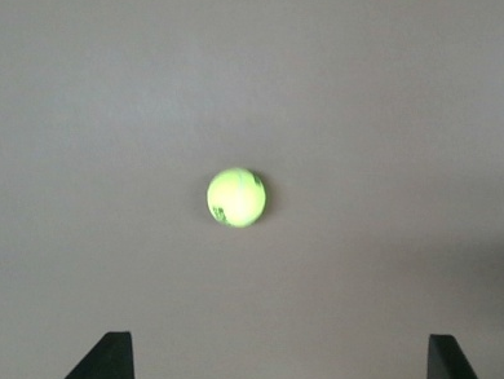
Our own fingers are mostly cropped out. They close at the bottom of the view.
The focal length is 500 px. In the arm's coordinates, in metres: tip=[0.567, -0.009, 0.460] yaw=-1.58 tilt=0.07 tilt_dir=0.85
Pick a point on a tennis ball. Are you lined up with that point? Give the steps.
Tennis ball: pixel (237, 197)
Spot straight below the gripper: (324, 206)
Error right in the image ≈ -0.097 m
Error up in the image ≈ 0.019 m
Image right, in the arm's axes = (cos(yaw), sin(yaw)) = (cos(-1.58), sin(-1.58)) = (-0.009, -1.000)
Image up, in the arm's axes = (-sin(yaw), cos(yaw)) = (1.000, -0.009)
Move = error right × image right + error up × image up = -0.097 × (-0.009, -1.000) + 0.019 × (1.000, -0.009) = (0.020, 0.097) m
Goal = tip + move = (0.567, -0.009) + (0.020, 0.097) = (0.587, 0.088) m
Length of the move = √(0.020² + 0.097²) = 0.099 m
Lined up (within 0.02 m)? 0.099 ≥ 0.02, so no
